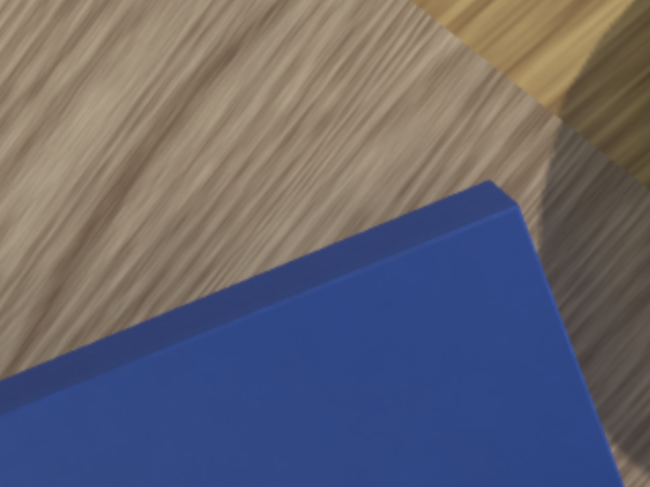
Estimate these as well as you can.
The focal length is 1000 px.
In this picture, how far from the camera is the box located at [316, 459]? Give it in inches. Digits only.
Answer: 9.7
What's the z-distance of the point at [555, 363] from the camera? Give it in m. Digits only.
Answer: 0.246
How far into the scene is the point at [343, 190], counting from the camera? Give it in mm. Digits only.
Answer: 257
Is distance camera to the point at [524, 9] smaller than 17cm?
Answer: no
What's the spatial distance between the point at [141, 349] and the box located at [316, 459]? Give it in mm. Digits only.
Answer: 50
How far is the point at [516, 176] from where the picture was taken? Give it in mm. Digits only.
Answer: 260
